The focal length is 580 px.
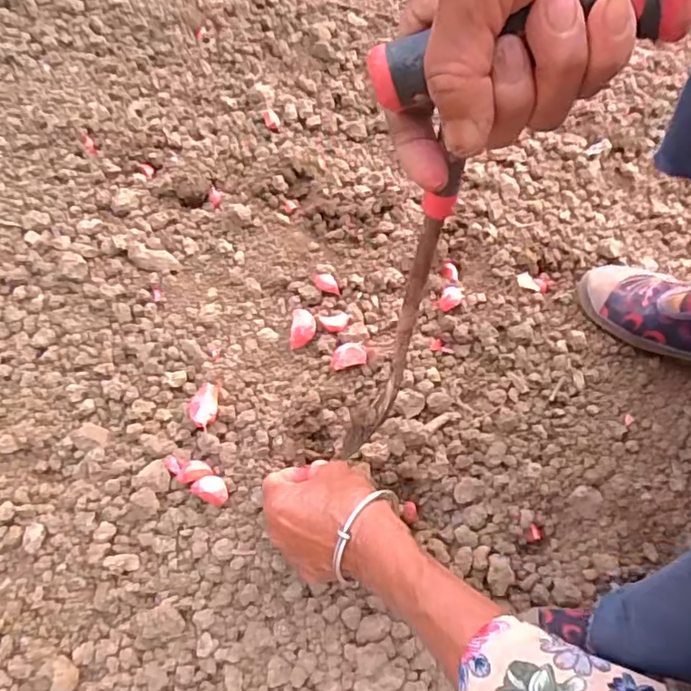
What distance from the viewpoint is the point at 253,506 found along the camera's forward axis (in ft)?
1.534

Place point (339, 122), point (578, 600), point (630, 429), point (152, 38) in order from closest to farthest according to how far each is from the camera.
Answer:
point (578, 600)
point (630, 429)
point (339, 122)
point (152, 38)

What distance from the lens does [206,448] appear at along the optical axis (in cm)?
48.3

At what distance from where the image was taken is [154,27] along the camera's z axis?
745 millimetres

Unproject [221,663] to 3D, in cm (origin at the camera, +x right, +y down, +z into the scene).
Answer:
(-9.1, 23.3, 42.4)

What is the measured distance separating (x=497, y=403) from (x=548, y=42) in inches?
14.14

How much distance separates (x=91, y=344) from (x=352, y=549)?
32.1 cm

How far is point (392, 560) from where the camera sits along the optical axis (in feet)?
1.114

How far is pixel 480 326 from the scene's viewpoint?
546 millimetres

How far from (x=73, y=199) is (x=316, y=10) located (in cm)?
40.7

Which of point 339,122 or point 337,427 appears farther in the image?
point 339,122

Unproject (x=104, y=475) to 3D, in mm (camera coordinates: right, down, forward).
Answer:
(-200, 108, 482)

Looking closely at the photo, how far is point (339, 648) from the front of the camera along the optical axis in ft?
1.406

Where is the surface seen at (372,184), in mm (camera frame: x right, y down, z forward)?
(29, -172, 620)

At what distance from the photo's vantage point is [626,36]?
8.07 inches

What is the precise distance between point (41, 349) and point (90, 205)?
0.551 ft

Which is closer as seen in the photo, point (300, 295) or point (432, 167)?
point (432, 167)

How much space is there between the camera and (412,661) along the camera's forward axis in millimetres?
429

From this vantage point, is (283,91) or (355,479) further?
(283,91)

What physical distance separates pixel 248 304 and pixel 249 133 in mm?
221

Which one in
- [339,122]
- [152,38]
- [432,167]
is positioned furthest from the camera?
[152,38]

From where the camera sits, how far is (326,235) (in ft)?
1.960

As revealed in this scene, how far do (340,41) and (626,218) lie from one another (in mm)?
413
